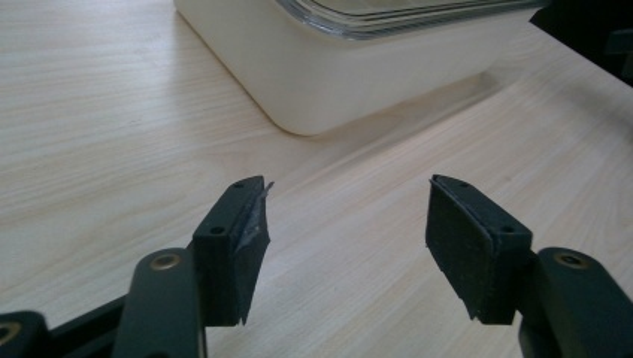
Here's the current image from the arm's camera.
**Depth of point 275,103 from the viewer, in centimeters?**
Around 20.0cm

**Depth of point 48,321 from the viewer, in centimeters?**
Around 12.1cm

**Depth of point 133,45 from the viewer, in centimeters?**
Around 22.5cm

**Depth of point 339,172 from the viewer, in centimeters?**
Around 20.8cm

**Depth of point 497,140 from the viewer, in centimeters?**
Around 28.2cm

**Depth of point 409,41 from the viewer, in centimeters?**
Around 19.1cm

